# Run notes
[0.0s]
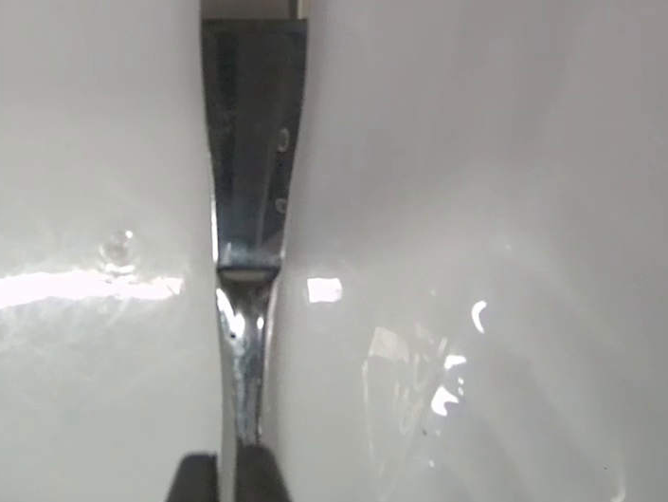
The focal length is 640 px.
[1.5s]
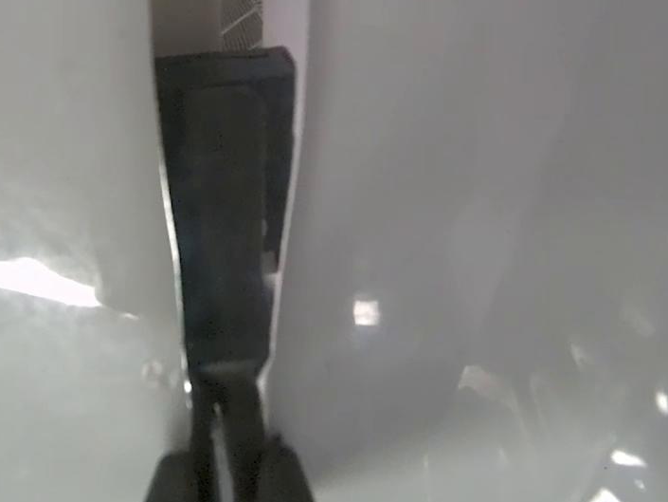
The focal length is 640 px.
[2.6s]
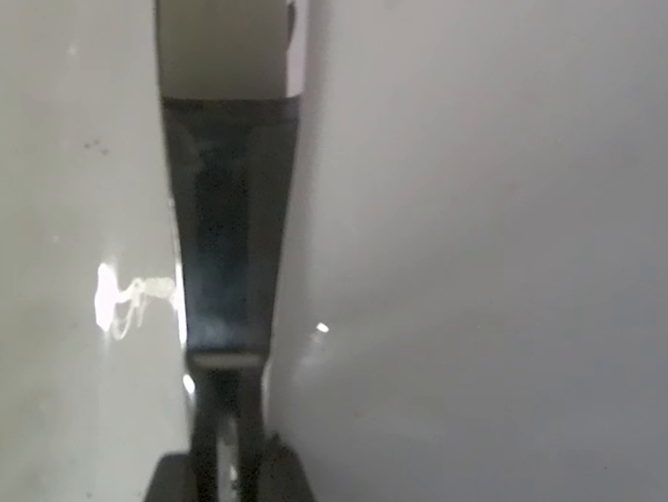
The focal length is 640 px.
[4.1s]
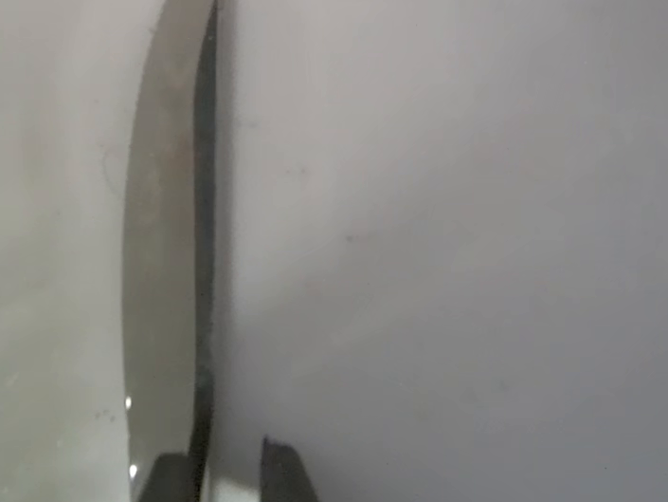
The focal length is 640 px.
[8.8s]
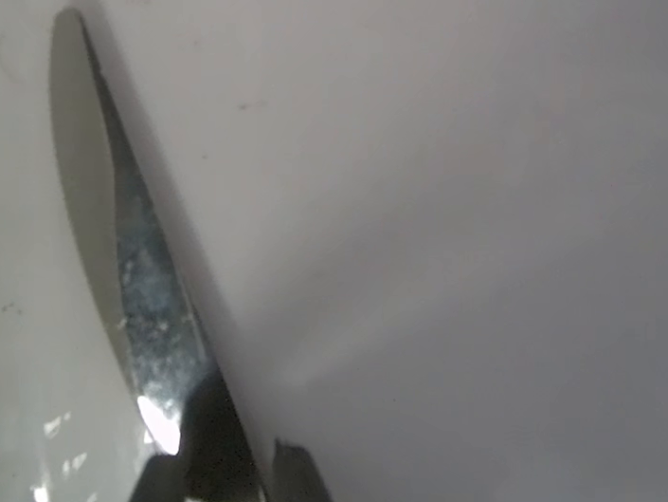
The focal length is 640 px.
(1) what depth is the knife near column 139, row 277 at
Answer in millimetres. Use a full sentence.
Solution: Looking through the camera, the knife near column 139, row 277 is about 100 millimeters away.
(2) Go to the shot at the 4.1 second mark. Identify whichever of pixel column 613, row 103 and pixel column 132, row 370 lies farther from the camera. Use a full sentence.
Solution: Comparing how far pixel column 613, row 103 and pixel column 132, row 370 are from the camera, the farther is pixel column 132, row 370.
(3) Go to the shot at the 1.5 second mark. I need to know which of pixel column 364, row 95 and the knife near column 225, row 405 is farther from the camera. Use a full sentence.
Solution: Of pixel column 364, row 95 and the knife near column 225, row 405, the one sitting further away is the knife near column 225, row 405.
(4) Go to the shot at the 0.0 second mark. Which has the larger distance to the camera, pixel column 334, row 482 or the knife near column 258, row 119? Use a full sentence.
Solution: Depth comparison of pixel column 334, row 482 and the knife near column 258, row 119: the farther is pixel column 334, row 482.
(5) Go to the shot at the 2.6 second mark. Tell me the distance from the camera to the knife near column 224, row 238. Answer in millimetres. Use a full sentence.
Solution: Along the camera's viewing axis, the knife near column 224, row 238 is 81 millimeters out.
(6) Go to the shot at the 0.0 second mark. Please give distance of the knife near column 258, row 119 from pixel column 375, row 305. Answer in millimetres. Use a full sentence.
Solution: Pixel column 375, row 305 lies at a distance from the knife near column 258, row 119 of about 44 millimeters.
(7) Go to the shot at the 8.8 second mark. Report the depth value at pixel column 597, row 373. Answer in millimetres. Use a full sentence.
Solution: The photo places pixel column 597, row 373 at a depth of 97 millimeters.
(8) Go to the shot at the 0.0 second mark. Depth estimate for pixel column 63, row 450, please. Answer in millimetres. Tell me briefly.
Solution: The depth of pixel column 63, row 450 is 132 millimeters.
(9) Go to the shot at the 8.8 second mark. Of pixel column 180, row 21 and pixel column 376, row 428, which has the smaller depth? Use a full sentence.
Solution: Of pixel column 180, row 21 and pixel column 376, row 428, the lower depth value goes to pixel column 180, row 21.
